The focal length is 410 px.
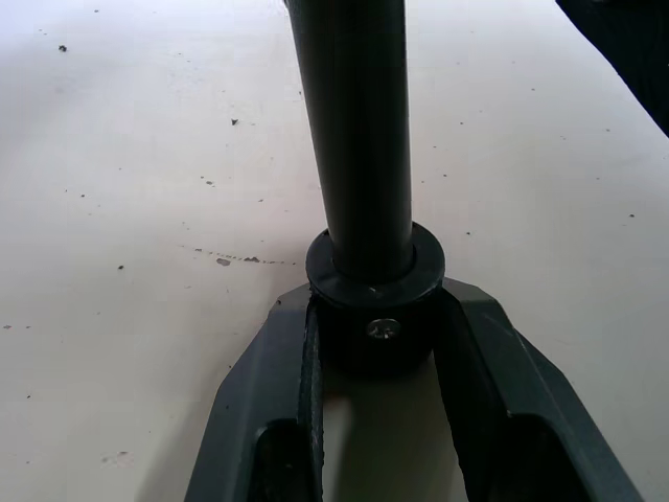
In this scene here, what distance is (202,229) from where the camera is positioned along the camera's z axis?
12.9 centimetres

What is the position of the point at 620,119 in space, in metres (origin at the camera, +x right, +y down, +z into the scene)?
(0.121, -0.056, 0.173)

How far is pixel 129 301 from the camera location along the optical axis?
112 mm

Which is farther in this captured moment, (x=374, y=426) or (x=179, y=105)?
(x=179, y=105)

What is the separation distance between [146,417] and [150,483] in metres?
0.01

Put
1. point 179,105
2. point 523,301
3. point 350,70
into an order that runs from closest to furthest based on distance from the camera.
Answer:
point 350,70
point 523,301
point 179,105

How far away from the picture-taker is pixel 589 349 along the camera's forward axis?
102mm

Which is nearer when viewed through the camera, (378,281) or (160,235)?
(378,281)

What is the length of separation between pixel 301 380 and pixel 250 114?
0.467ft

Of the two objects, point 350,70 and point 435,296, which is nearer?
point 350,70

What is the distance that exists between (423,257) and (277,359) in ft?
0.12

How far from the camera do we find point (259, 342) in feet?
0.23

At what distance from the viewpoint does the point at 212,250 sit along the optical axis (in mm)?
123

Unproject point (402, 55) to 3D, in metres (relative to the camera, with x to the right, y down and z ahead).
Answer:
(0.010, -0.029, 0.061)

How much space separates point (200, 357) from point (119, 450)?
0.03 meters

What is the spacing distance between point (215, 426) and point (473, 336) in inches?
1.68

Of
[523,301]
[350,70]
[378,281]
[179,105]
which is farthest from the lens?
[179,105]

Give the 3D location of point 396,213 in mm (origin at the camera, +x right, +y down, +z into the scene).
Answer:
(11, -7, 72)

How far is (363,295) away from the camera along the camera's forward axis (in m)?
0.08

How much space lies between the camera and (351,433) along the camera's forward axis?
8.9cm

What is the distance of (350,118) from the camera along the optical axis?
2.43 inches

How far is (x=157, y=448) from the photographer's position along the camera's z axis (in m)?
0.09

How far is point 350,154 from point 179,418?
68 millimetres
